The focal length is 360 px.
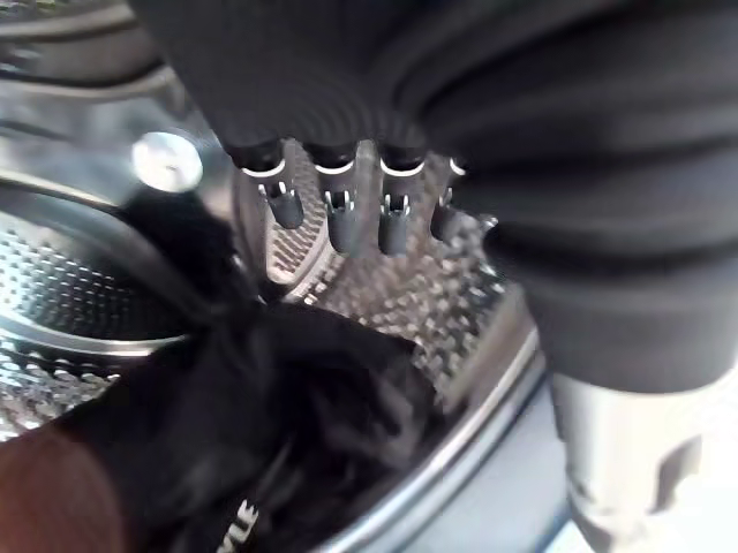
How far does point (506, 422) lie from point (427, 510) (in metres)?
0.063

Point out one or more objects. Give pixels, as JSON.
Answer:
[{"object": "perforated steel drum", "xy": [81, 288]}]

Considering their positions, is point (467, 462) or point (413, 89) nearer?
point (413, 89)

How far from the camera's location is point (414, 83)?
0.063 metres

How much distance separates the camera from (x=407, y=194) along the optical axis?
14.7 cm

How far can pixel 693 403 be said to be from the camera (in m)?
0.077

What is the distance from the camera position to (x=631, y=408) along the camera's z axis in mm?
84

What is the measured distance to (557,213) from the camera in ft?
0.205

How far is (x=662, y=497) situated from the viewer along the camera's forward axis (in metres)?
0.102

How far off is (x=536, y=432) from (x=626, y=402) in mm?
137

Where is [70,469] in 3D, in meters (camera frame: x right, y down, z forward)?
(-0.126, 0.071, 0.149)

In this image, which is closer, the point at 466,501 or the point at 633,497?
the point at 633,497

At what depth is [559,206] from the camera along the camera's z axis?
6.2 centimetres

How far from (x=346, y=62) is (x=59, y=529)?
0.181m

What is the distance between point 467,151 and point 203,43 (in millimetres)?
53

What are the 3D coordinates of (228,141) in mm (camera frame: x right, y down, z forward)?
(-39, -41, 95)

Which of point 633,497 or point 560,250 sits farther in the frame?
point 633,497

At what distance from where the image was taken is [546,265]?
2.75 inches
